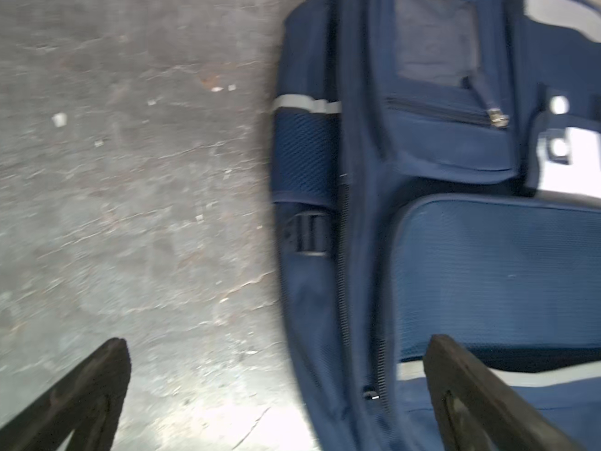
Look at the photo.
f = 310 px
[request] What's the distance from my viewpoint to the navy backpack, in centimetres?
[reply] 22.1 cm
[request] Wider than 2.3 cm? I mean the black buckle located at (x=308, y=229). Answer yes or no.
[reply] yes
[request] Depth reading at the black buckle located at (x=308, y=229), in centimetres?
[reply] 23.8 cm
